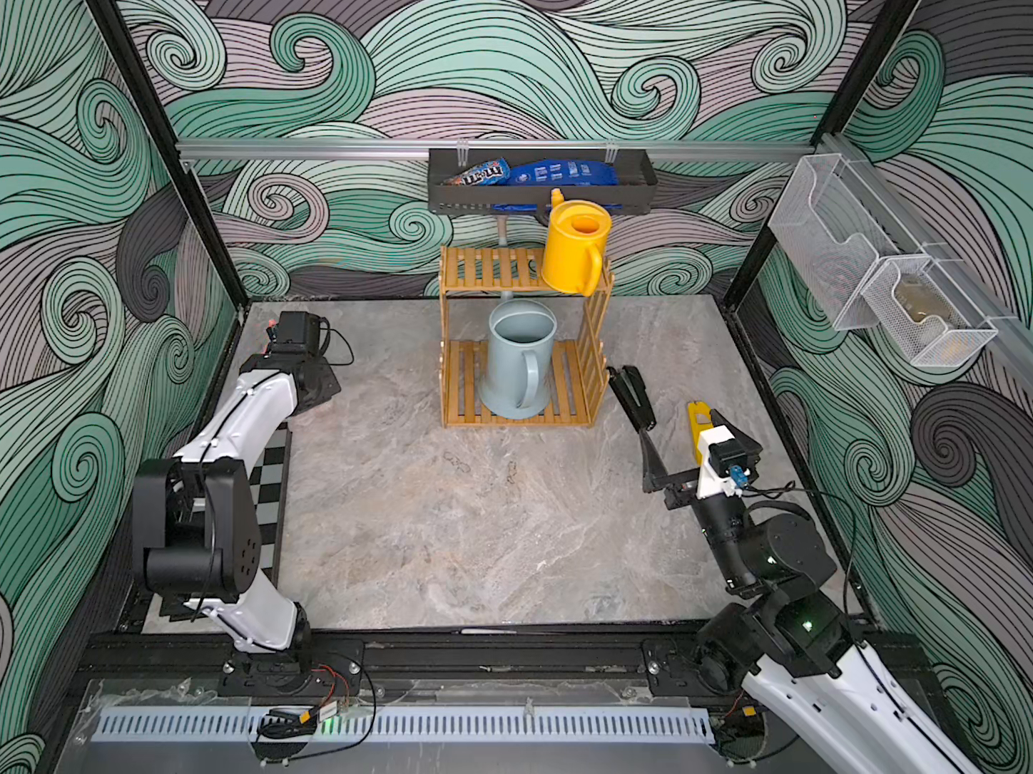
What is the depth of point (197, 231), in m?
1.09
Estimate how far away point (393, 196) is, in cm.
108.0
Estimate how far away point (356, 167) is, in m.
1.03
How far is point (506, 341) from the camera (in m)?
0.86
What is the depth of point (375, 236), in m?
1.16
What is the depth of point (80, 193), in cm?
76.3
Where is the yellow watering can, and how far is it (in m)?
(571, 263), 0.792 m
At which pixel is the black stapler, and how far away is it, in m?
(629, 387), 1.054 m
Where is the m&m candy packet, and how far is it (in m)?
(496, 173), 0.932 m
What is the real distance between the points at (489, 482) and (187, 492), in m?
0.56
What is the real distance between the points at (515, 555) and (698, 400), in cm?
49.8
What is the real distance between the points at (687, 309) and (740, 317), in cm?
16.4
